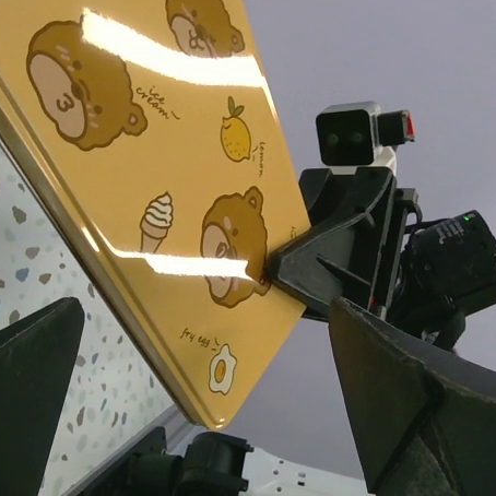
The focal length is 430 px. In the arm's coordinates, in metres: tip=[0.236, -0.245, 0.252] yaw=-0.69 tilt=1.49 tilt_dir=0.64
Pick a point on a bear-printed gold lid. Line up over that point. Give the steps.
Bear-printed gold lid: pixel (118, 86)
Where the gripper would land: (140, 313)
Offset right in the image: about -0.047 m
Offset up in the image: about 0.061 m
Image right, in the arm's axes = (cos(yaw), sin(yaw)) = (cos(-0.69), sin(-0.69)) = (0.771, -0.637)
Image up, in the arm's axes = (-sin(yaw), cos(yaw)) = (0.637, 0.771)
Move = offset right * image right + offset up * image up = -0.047 * (0.771, -0.637) + 0.061 * (0.637, 0.771) = (0.003, 0.077) m
Goal = tip + move = (0.236, -0.245) + (0.003, 0.077) = (0.239, -0.168) m
Length of the move = sqrt(0.003^2 + 0.077^2) = 0.077 m
Lined up to begin with (within 0.02 m)? 0.077 >= 0.02, so no
